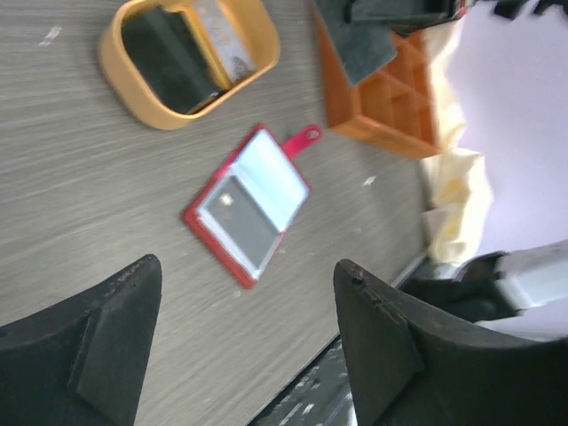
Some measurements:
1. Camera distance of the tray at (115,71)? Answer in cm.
Roughly 29.2 centimeters from the viewpoint.
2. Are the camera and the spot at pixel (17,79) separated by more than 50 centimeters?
no
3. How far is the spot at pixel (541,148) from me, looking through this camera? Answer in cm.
Around 72.8 centimeters.
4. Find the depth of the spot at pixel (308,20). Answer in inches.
It's 21.5 inches away.
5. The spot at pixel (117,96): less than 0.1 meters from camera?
no
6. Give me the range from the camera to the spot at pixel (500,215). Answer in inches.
Maybe 31.8 inches.
